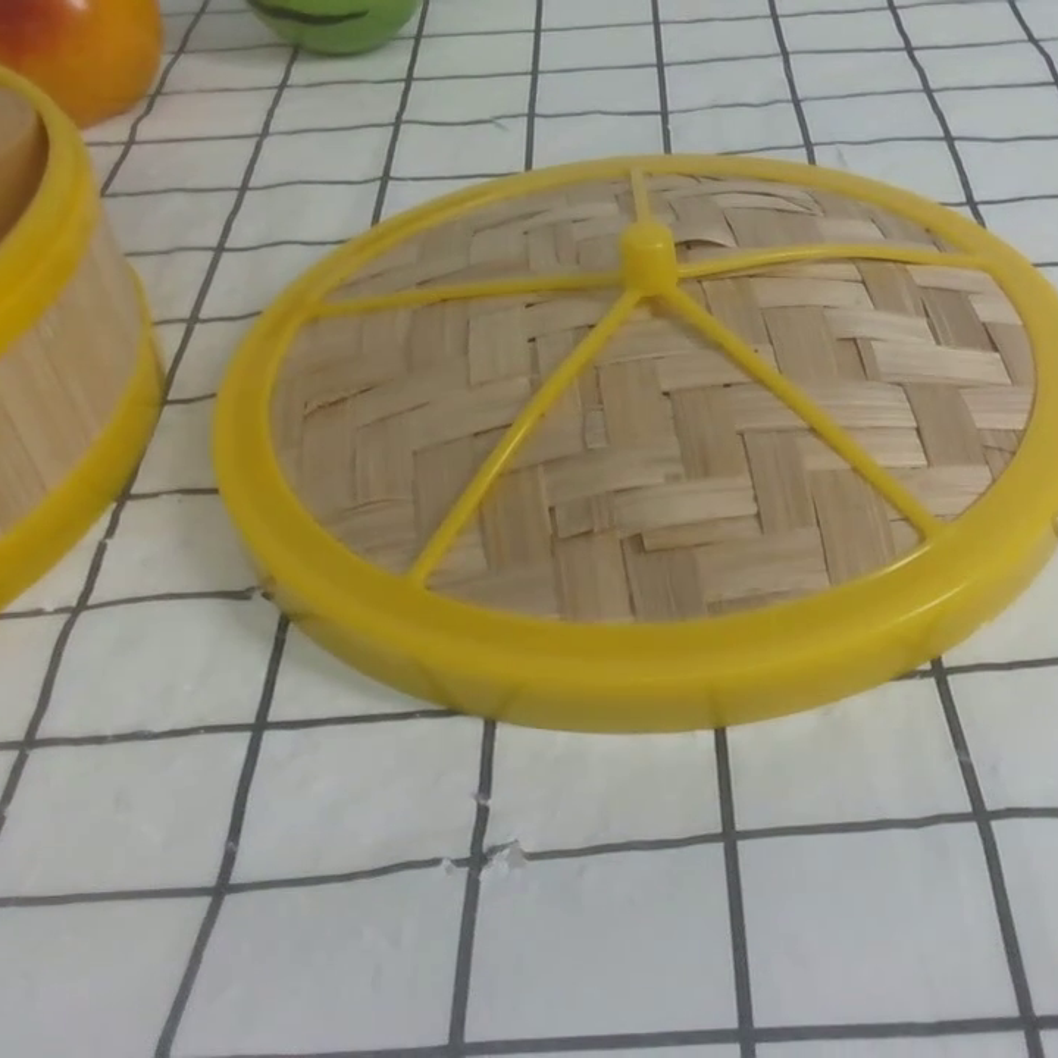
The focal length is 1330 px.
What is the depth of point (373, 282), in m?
0.368
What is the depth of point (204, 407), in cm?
36.8
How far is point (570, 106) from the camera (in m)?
0.493
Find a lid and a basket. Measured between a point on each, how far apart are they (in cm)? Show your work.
Lid: pixel (576, 335), depth ≈ 32.4 cm
Basket: pixel (654, 428), depth ≈ 30.3 cm
Difference in the image plane ≈ 3.1 cm
Depth difference = 32.4 − 30.3 = 2.1 cm
Total distance = √(difference in the image plane² + depth difference²) = √(3.1² + 2.1²) = 3.7 cm
